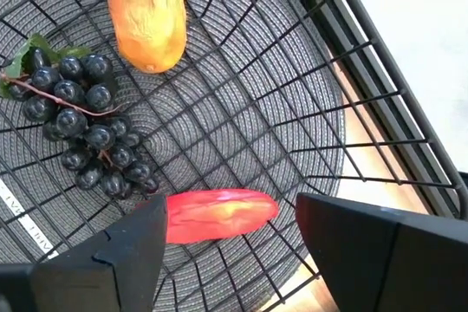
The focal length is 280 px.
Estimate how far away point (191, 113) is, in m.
0.248
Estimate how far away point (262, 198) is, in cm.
23.9
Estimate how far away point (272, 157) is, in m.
0.259
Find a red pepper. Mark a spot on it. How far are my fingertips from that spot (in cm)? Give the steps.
Where the fingertips would meet: pixel (234, 204), depth ≈ 10.9 cm
Red pepper: pixel (221, 213), depth ≈ 22.5 cm
Forward = object depth - fingertip depth = 22.5 - 10.9 = 11.6 cm
Right of the fingertips ≈ 0.1 cm
Down from the fingertips ≈ 2.7 cm
Straight-line distance = sqrt(forward^2 + right^2 + down^2) = sqrt(11.6^2 + 0.1^2 + 2.7^2) = 11.9 cm
